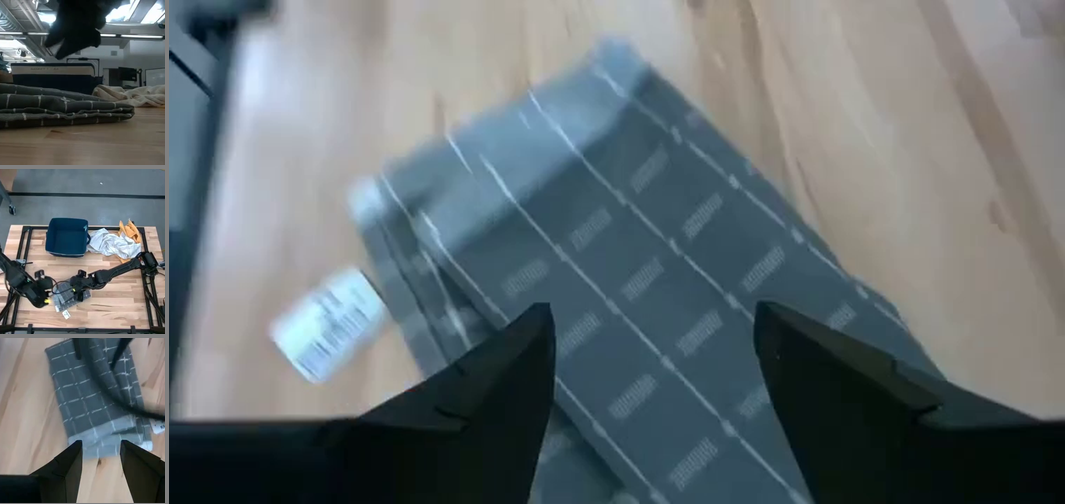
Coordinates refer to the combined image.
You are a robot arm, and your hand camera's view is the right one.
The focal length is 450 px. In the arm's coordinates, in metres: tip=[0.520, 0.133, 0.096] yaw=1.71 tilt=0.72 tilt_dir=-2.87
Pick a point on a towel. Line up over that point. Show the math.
Towel: at (645, 238)
Spot straight below the gripper: (660, 357)
Gap right in the picture ≈ -0.005 m
Gap up in the picture ≈ 0.046 m
Picture right, in the arm's axes = (cos(yaw), sin(yaw)) = (cos(1.71), sin(1.71)) = (-0.139, 0.990)
Picture up, in the arm's axes = (-sin(yaw), cos(yaw)) = (-0.990, -0.139)
Move = gap right × picture right + gap up × picture up = -0.005 × (-0.139, 0.990) + 0.046 × (-0.990, -0.139) = (-0.045, -0.011) m
Goal = tip + move = (0.520, 0.133) + (-0.045, -0.011) = (0.475, 0.122) m
Distance to move = √((-0.045)² + (-0.011)²) = 0.046 m
Lined up before the move (within 0.02 m)? 0.046 ≥ 0.02, so no
